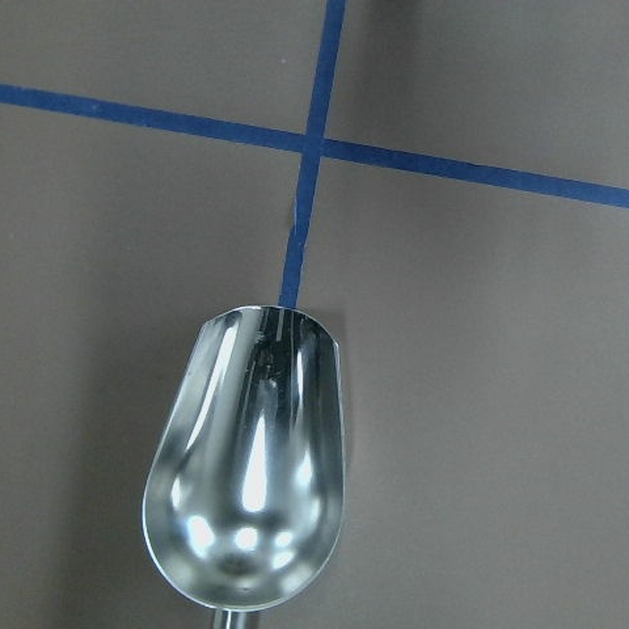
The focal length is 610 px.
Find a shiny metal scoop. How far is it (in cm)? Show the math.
Pixel: (243, 505)
Endpoints: (151, 466), (343, 466)
Apparent size = 343 - 151 = 192 px
True size ≈ 9.6 cm
Distance from the camera = focal length * true size / apparent size = 610 * 9.6 / 192 = 30.5 cm
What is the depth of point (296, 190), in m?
0.328
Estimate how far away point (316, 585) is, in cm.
33.7
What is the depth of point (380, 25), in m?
0.326
